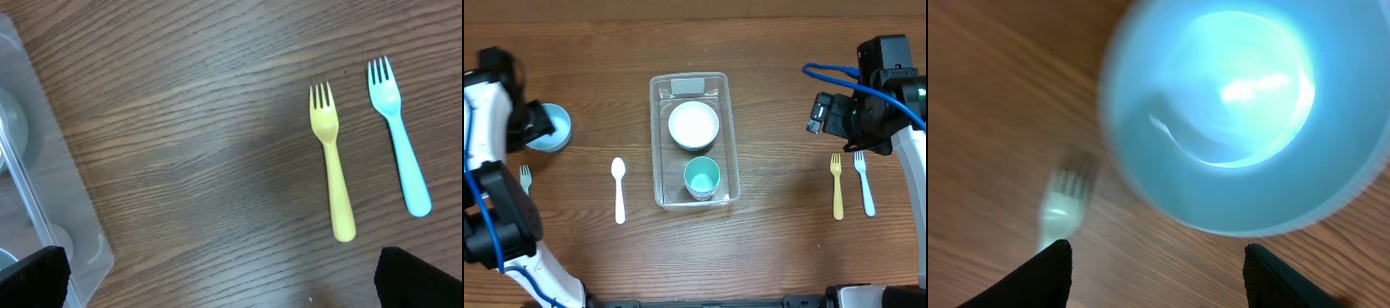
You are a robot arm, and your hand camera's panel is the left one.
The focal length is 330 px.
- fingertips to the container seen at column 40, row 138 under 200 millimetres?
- no
